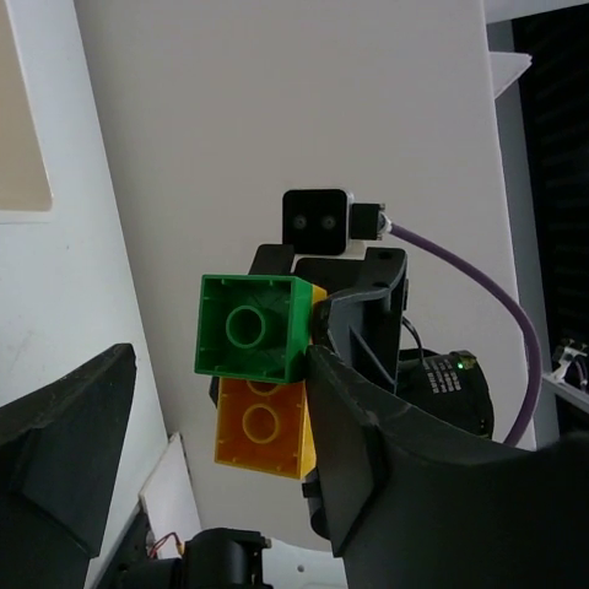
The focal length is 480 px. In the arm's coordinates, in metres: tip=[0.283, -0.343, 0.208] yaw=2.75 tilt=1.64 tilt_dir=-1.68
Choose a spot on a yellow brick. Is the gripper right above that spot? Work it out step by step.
Yellow brick: pixel (266, 423)
Where the gripper would land: (225, 353)
Error right in the image ≈ 0.031 m
Error up in the image ≈ -0.002 m
Image right, in the arm's axes = (cos(yaw), sin(yaw)) = (cos(2.75), sin(2.75)) = (-0.924, 0.382)
Image up, in the arm's axes = (-sin(yaw), cos(yaw)) = (-0.382, -0.924)
Move = error right × image right + error up × image up = 0.031 × (-0.924, 0.382) + (-0.002) × (-0.382, -0.924) = (-0.028, 0.014) m
Target = tip + move = (0.283, -0.343) + (-0.028, 0.014) = (0.255, -0.329) m
Length of the move = √((-0.028)² + 0.014²) = 0.031 m
Lined up (within 0.02 m)? 0.031 ≥ 0.02, so no
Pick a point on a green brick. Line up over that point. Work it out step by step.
Green brick: pixel (244, 329)
Where the gripper would land: (225, 353)
Error right in the image ≈ 0.001 m
Error up in the image ≈ 0.011 m
Image right, in the arm's axes = (cos(yaw), sin(yaw)) = (cos(2.75), sin(2.75)) = (-0.924, 0.382)
Image up, in the arm's axes = (-sin(yaw), cos(yaw)) = (-0.382, -0.924)
Move = error right × image right + error up × image up = 0.001 × (-0.924, 0.382) + 0.011 × (-0.382, -0.924) = (-0.005, -0.010) m
Target = tip + move = (0.283, -0.343) + (-0.005, -0.010) = (0.278, -0.353) m
Length of the move = √((-0.005)² + (-0.010)²) = 0.011 m
Lined up before moving (within 0.02 m)? 0.011 < 0.02, so yes
